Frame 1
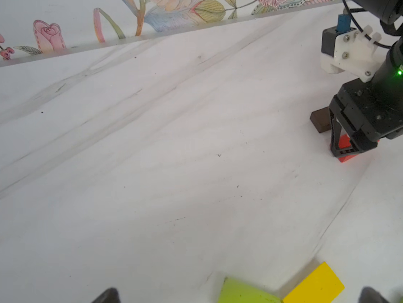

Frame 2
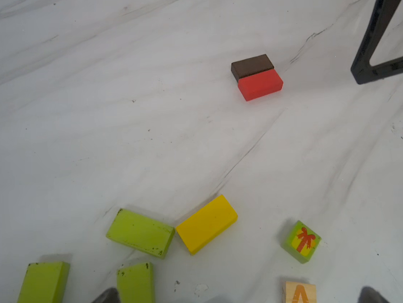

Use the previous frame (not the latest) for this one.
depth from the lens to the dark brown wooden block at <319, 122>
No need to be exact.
33 centimetres
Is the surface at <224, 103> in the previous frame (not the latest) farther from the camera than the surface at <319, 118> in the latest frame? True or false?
true
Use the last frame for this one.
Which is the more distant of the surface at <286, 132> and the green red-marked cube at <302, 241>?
the surface at <286, 132>
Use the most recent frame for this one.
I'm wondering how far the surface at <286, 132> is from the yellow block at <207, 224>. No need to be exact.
16 centimetres
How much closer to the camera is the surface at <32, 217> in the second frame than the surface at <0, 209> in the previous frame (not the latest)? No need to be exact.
6 centimetres
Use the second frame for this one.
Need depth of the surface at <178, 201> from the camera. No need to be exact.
29 centimetres
